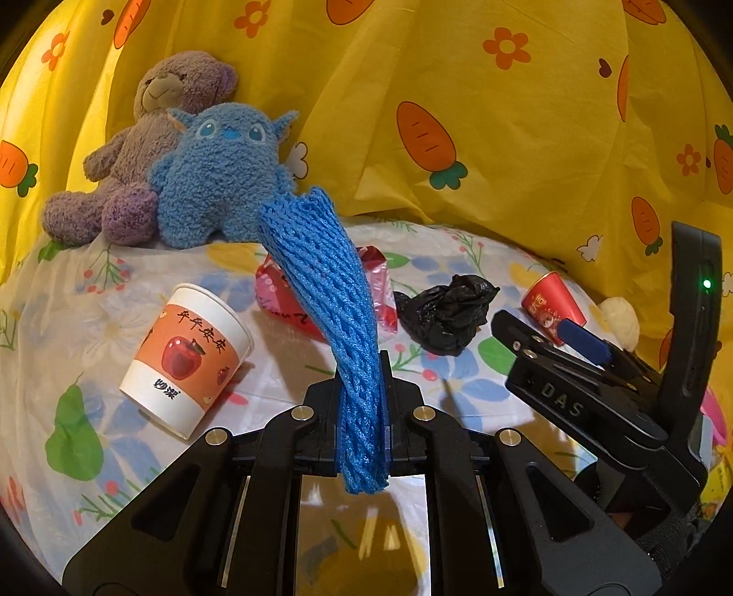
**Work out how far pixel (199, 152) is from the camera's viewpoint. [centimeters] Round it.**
26 cm.

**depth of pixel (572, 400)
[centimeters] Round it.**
9 cm.

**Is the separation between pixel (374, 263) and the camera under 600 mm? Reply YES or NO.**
YES.

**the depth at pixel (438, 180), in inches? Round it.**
17 in.

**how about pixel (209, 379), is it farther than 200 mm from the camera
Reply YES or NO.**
NO.

